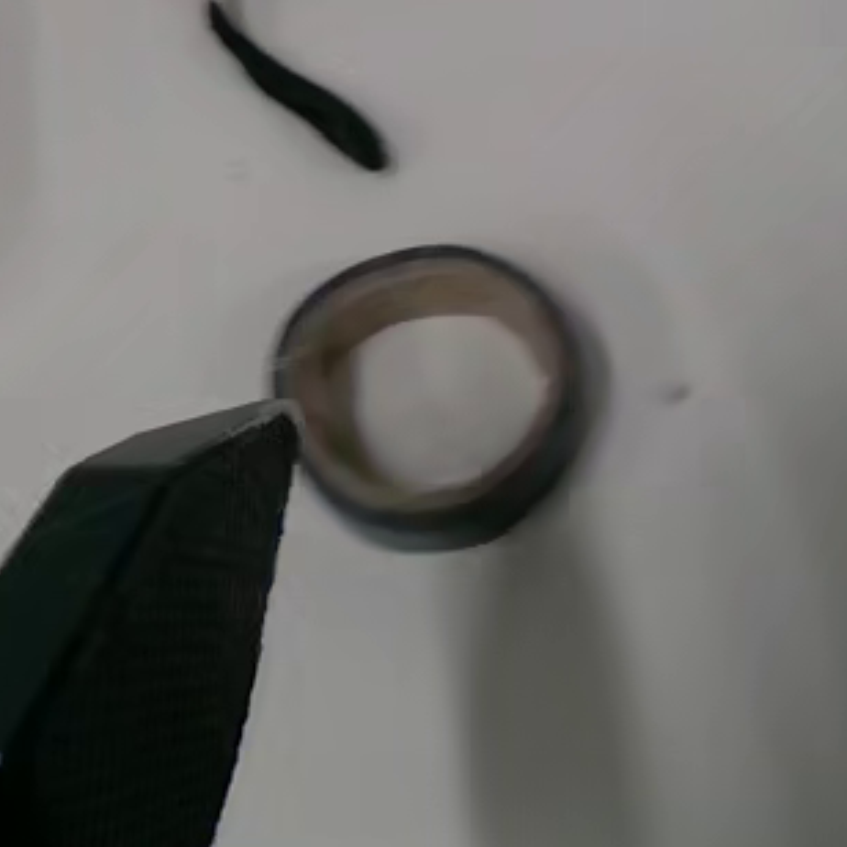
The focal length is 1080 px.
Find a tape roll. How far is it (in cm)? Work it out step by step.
Location: (427, 400)
Opposite edges: (385, 257), (493, 539)
Apparent size = √((493 - 385)² + (539 - 257)²) = 302 px
Physical size ≈ 4.4 cm
Distance = focal length · physical size / apparent size = 1080 · 4.4 / 302 = 15.7 cm
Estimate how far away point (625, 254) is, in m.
0.161
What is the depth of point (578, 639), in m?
0.136
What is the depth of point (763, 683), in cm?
13.2
